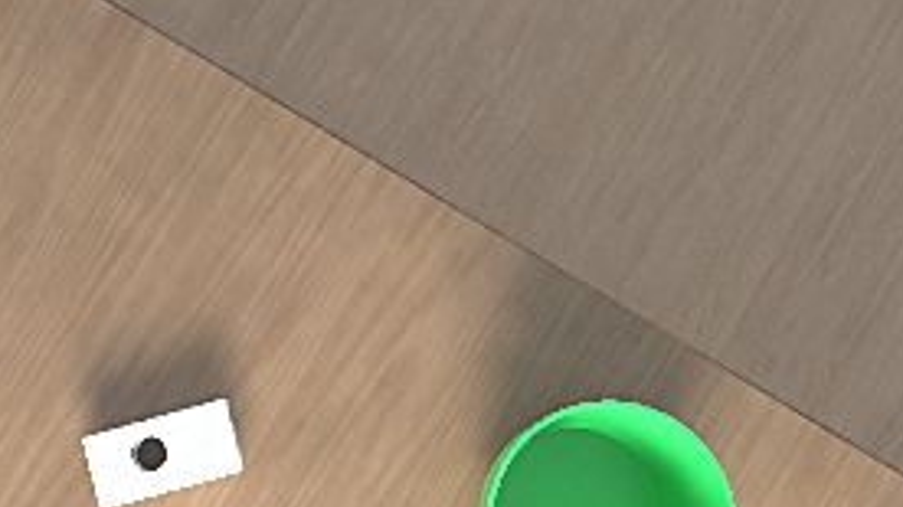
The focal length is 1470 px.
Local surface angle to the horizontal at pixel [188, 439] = 0°
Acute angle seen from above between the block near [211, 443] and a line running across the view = 16°
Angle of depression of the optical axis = 81°
